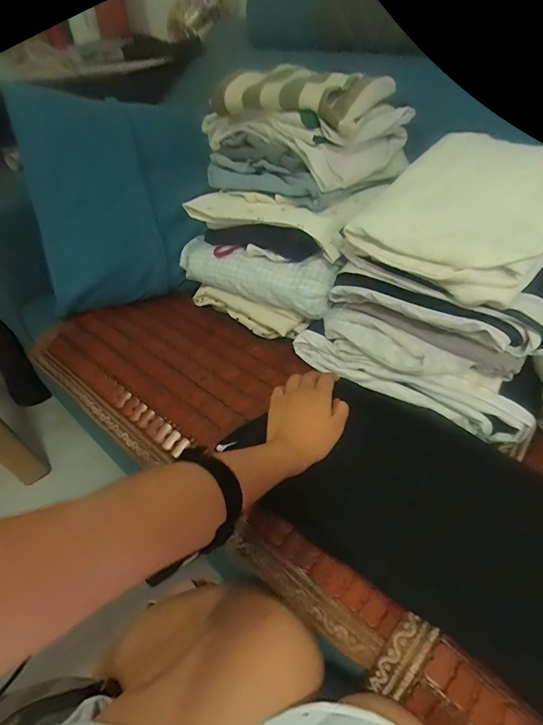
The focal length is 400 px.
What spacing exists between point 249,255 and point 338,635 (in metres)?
0.462

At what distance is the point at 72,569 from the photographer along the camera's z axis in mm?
232

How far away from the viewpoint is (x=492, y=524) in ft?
1.341

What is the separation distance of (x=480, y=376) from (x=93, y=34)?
141.7cm

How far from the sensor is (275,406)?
0.472m

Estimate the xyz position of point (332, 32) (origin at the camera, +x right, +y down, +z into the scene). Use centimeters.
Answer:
(11.4, -62.0, 75.1)

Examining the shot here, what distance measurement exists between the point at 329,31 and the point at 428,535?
34.18 inches

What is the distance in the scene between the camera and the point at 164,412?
0.521 m

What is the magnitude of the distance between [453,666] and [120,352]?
53.3cm

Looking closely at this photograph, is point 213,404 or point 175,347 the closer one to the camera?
point 213,404

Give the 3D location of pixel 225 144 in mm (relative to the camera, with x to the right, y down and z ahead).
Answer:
(-70, -331, 606)

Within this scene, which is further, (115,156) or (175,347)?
(115,156)

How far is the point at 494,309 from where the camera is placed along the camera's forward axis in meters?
0.412

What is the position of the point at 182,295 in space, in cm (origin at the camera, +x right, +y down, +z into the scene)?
(-15.7, -11.8, 70.2)

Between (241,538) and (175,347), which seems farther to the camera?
(175,347)

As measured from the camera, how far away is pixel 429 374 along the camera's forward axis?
47.4 centimetres

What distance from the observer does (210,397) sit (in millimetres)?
526

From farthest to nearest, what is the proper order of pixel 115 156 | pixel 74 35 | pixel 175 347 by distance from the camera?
pixel 74 35, pixel 115 156, pixel 175 347

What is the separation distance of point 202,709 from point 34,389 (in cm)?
98.5

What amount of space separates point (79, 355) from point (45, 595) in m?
0.469

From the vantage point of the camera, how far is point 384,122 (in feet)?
1.865

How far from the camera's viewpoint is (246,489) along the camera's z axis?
0.358m

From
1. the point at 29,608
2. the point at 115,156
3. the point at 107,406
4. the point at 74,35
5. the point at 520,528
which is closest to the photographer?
the point at 29,608
